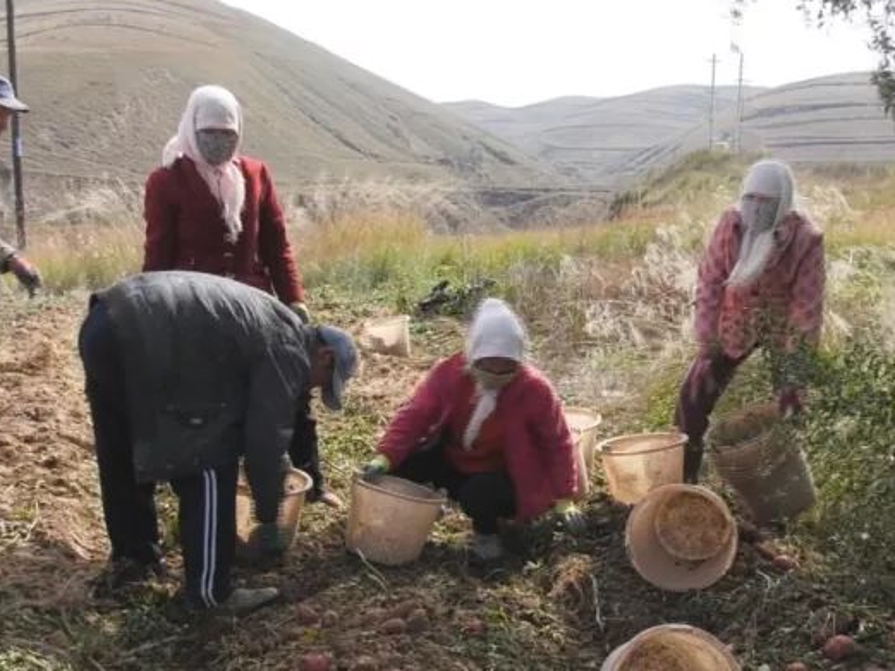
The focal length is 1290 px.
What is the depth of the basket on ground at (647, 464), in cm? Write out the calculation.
Endpoints: (600, 468), (683, 468)
True span: about 34.5 cm
Apparent span = 683 - 600 = 83 px
Distance from the camera = focal length * true span / apparent span = 1290 * 34.5 / 83 = 536.2 cm
